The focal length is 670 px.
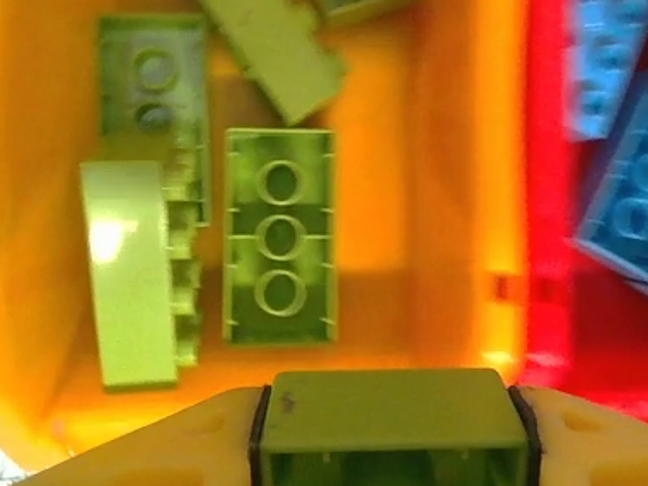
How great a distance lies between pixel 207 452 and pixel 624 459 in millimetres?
45

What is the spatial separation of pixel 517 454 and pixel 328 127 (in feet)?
0.502

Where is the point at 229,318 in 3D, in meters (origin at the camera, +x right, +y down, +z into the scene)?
(-0.027, 0.021, 0.195)

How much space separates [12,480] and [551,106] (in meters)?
0.194

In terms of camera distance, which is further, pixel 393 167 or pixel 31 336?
pixel 393 167

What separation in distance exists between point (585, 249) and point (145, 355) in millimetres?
139

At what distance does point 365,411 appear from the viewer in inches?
3.23

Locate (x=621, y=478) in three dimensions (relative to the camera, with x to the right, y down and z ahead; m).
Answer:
(0.031, 0.025, 0.069)

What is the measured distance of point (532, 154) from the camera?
0.144 m

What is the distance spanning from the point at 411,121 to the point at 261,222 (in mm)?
61

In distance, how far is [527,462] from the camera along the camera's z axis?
76mm

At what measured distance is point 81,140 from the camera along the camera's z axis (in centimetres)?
18.1

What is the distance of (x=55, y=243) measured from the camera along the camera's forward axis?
170mm

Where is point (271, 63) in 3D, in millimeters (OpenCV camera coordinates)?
(-14, -50, 182)

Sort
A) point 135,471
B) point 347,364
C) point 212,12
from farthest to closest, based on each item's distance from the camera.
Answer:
1. point 347,364
2. point 212,12
3. point 135,471

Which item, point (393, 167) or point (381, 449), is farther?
point (393, 167)

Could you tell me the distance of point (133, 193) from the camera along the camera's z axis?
0.164 meters

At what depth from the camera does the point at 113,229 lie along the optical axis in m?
0.167

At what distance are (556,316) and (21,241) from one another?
0.120 m

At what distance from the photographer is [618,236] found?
0.204 metres

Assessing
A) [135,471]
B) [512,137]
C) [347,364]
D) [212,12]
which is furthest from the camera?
[347,364]

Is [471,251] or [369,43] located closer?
[471,251]

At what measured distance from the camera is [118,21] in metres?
0.194
